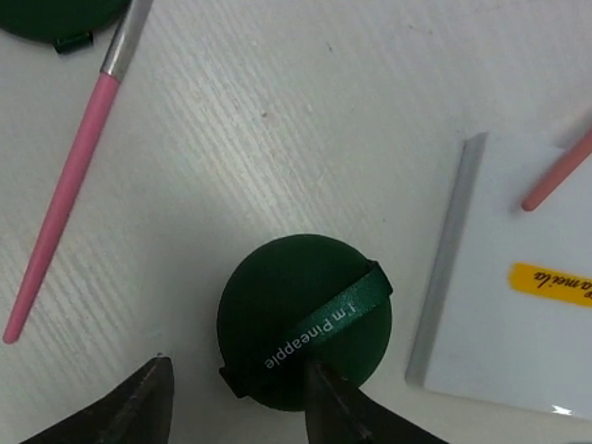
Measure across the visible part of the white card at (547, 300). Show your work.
Physical span: about 6.9 cm
Edge pixels: (528, 409), (570, 181)
Apparent span = sqrt((570 - 528)^2 + (409 - 181)^2) = 232 px
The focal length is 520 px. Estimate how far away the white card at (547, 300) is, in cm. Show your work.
Distance from the camera = focal length * physical span / apparent span = 520 * 6.9 / 232 = 15.5 cm
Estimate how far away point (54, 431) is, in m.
0.091
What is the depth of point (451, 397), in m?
0.160
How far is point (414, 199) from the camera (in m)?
0.151
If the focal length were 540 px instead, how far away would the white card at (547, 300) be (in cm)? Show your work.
Distance from the camera = focal length * physical span / apparent span = 540 * 6.9 / 232 = 16.1 cm
